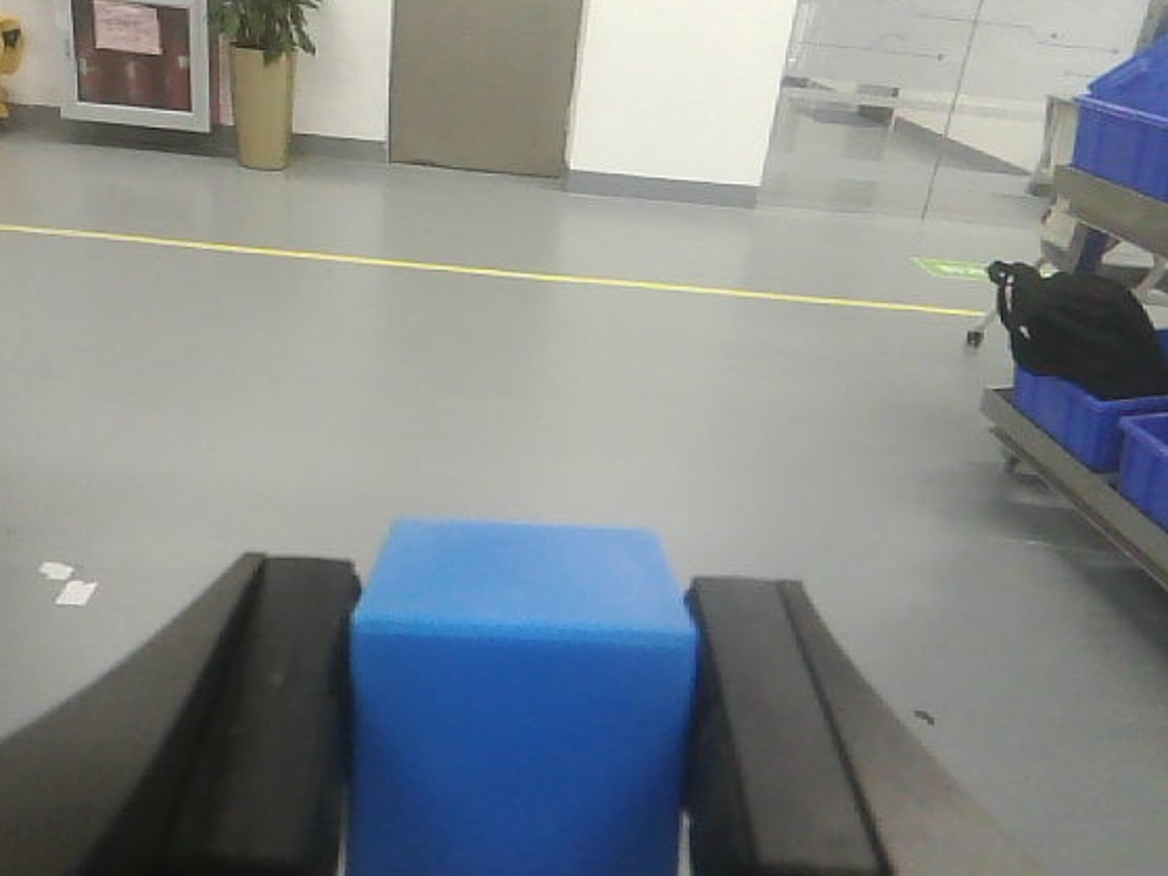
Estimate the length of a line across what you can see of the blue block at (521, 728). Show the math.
Actual span: about 3.2 cm
Endpoints: (355, 723), (685, 734)
Span in the image = sqrt((685 - 355)^2 + (734 - 723)^2) = 330 px
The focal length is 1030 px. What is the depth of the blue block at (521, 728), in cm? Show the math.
Distance = focal length * actual span / span in the image = 1030 * 3.2 / 330 = 10.0 cm
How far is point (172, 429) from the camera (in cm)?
226.7
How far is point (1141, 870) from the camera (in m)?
1.393
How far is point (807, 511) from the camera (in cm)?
221.3
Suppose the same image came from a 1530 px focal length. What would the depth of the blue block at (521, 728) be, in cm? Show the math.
Distance = focal length * actual span / span in the image = 1530 * 3.2 / 330 = 14.8 cm
